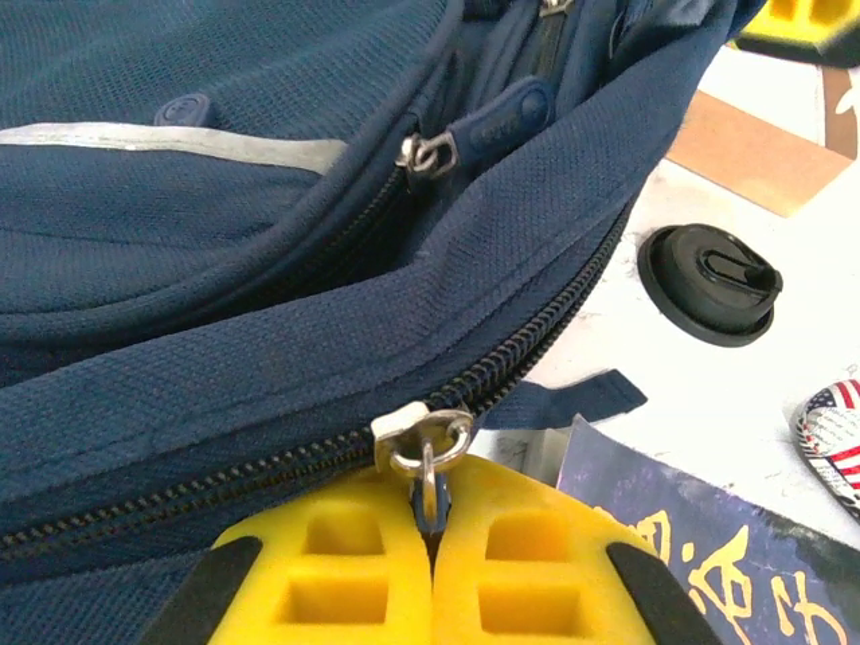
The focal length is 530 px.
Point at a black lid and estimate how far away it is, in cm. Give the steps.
Location: (715, 288)
Edge pixels: (648, 237), (768, 328)
Apparent size = sqrt((768 - 648)^2 + (328 - 237)^2) = 151 px
True size: about 9.0 cm
Depth = focal length * true size / apparent size = 530 * 9.0 / 151 = 31.6 cm
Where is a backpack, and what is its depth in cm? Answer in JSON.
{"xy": [186, 355], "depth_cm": 7.5}
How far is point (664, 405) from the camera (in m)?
0.276
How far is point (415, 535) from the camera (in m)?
0.066
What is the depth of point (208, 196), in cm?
12.3
